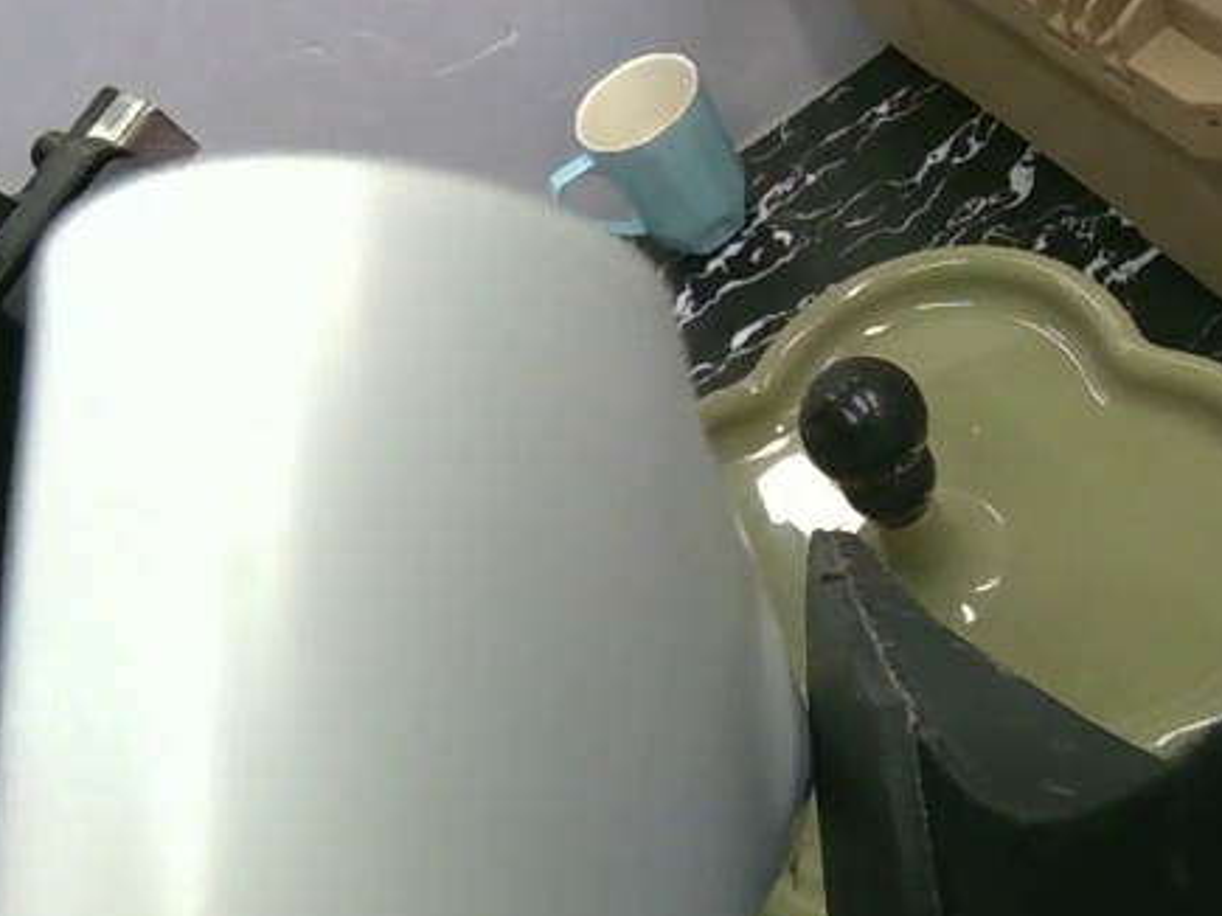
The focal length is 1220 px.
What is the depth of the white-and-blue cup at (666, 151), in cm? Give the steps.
Physical size ≈ 11.1 cm
Edges: (576, 118), (744, 181)
Size in the image = √((744 − 576)² + (181 − 118)²) = 179 px
Distance = focal length × physical size ÷ size in the image = 1220 × 11.1 ÷ 179 = 75.7 cm
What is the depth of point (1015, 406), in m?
0.344
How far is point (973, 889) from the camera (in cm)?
5.3
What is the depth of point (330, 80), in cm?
73.9
